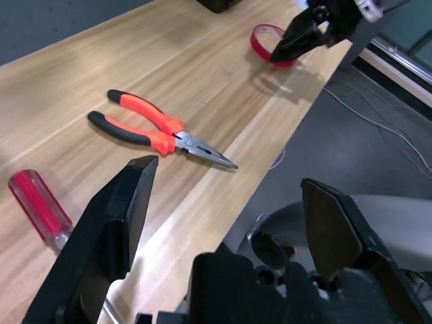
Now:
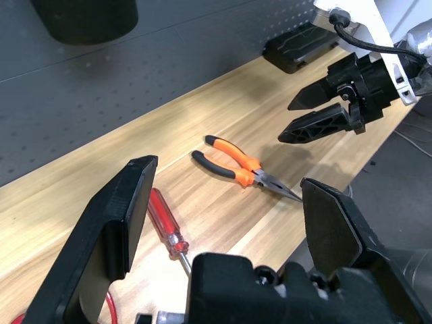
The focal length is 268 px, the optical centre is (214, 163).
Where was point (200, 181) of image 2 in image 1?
[103, 152]
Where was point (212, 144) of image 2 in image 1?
[118, 102]
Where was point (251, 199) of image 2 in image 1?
[174, 171]
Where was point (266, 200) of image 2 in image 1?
[193, 170]
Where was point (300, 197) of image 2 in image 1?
[234, 162]
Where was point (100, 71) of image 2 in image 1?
out of view
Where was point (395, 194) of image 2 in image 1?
[321, 146]
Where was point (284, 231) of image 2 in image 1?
[216, 207]
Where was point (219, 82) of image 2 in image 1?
[126, 19]
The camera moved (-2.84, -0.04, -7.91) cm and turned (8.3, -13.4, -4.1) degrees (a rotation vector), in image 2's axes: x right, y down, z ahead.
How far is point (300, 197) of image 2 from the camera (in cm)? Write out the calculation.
In image 1: (234, 162)
Lens distortion: small
Without the rotation = (234, 162) rotated by (-8.3, 13.4, 4.1) degrees = (299, 206)
Parallax in y = 206 - 197 = 9 px, too small to triangulate
Depth by eye: about 36.6 cm
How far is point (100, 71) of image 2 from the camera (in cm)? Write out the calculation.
In image 1: out of view, so can't triangulate
Depth by eye: about 30.0 cm
